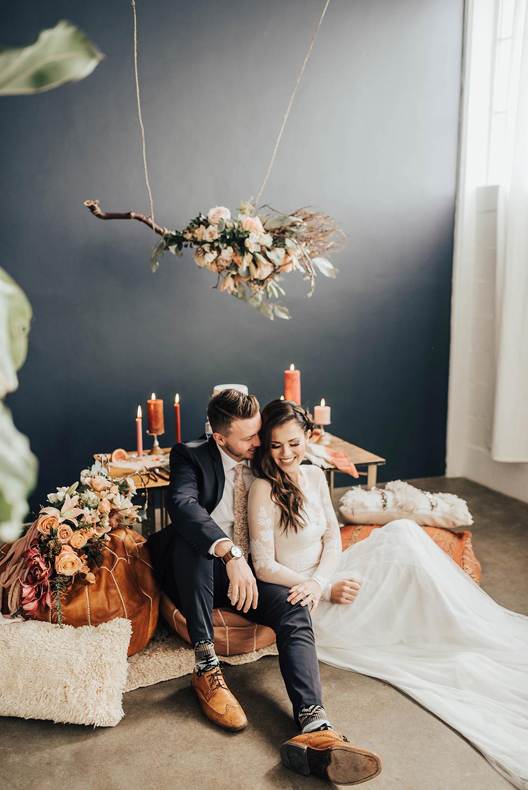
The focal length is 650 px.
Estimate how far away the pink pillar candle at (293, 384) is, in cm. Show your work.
Endpoints: (292, 364), (292, 401)
True size ~ 17.4 cm
Size in the image = 401 - 364 = 37 px
Depth = focal length * true size / size in the image = 650 * 17.4 / 37 = 305.7 cm
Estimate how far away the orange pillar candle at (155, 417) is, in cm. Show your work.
Endpoints: (153, 392), (155, 436)
True size ~ 19.1 cm
Size in the image = sqrt((155 - 153)**2 + (436 - 392)**2) = 44 px
Depth = focal length * true size / size in the image = 650 * 19.1 / 44 = 282.2 cm
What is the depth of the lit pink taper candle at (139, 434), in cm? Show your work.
Endpoints: (138, 405), (140, 457)
True size ~ 22.5 cm
Size in the image = sqrt((140 - 138)**2 + (457 - 405)**2) = 52 px
Depth = focal length * true size / size in the image = 650 * 22.5 / 52 = 281.2 cm
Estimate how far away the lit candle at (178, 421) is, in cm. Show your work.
Endpoints: (176, 393), (178, 443)
True size ~ 22.1 cm
Size in the image = sqrt((178 - 176)**2 + (443 - 393)**2) = 50 px
Depth = focal length * true size / size in the image = 650 * 22.1 / 50 = 287.3 cm
